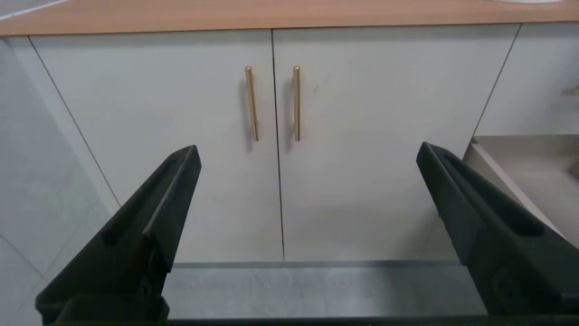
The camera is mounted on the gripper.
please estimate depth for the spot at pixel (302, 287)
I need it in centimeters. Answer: 93.8 centimeters or so.
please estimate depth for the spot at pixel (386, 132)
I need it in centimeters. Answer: 59.1 centimeters or so.
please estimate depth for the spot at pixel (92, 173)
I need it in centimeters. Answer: 67.1 centimeters or so.
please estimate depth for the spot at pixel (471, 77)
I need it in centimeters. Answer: 51.7 centimeters or so.
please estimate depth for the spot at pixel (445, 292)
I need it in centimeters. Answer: 90.1 centimeters or so.
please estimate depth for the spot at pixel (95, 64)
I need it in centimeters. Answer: 51.3 centimeters or so.
